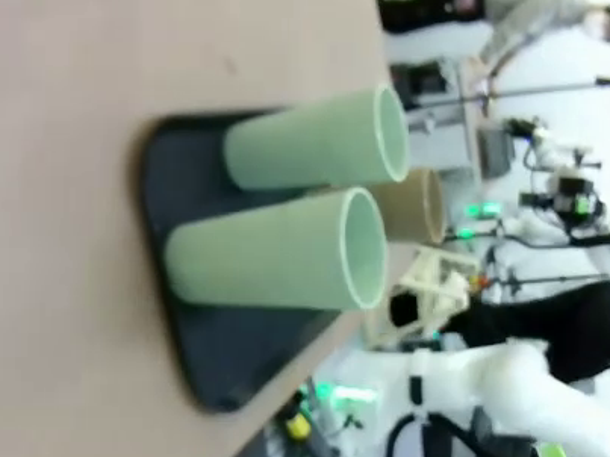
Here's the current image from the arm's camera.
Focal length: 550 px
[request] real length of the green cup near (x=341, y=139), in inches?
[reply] 6.8
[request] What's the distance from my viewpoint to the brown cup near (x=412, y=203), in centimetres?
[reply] 57.4
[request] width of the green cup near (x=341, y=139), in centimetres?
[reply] 7.1
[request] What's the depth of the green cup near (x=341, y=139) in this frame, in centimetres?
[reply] 44.8
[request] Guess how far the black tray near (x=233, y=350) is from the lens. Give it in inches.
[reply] 19.9
